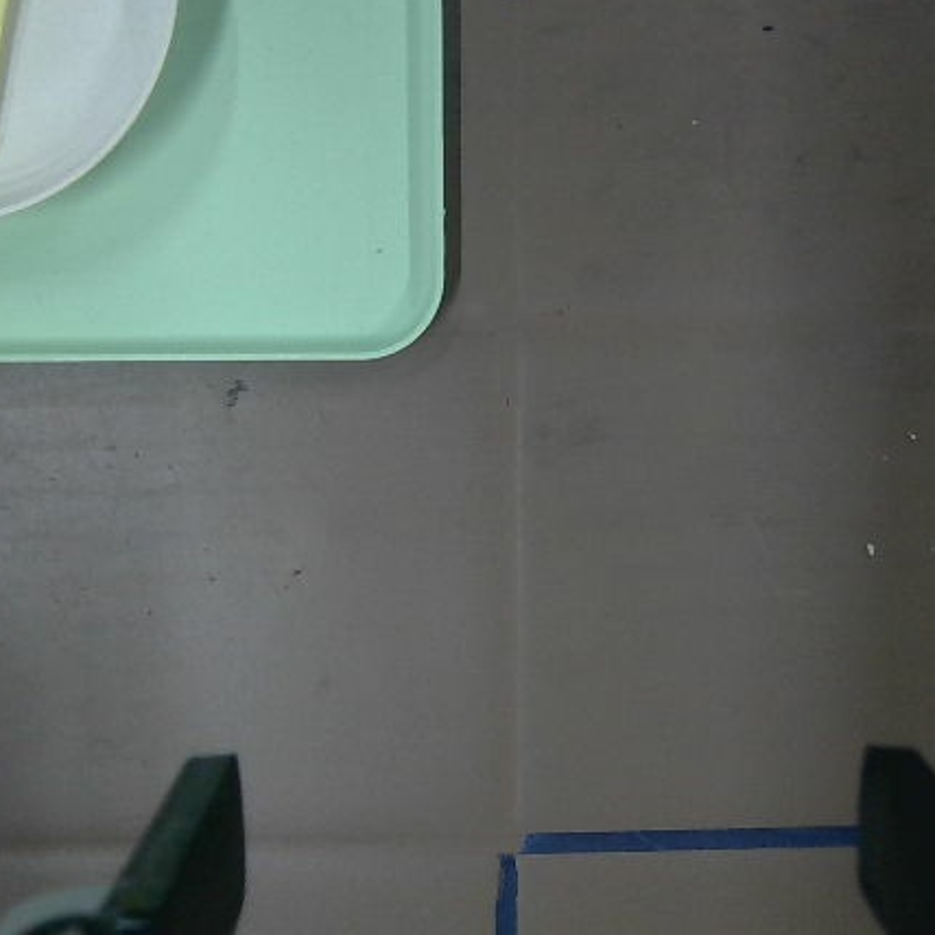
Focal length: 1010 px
Question: To place the round off-white plate at 95,12 at the horizontal centre of the image, should we move it left or right?
Answer: right

Question: Would the gripper's fingertips stop short of the round off-white plate at 95,12 on a forward move of 430 mm? (yes/no)
Answer: No

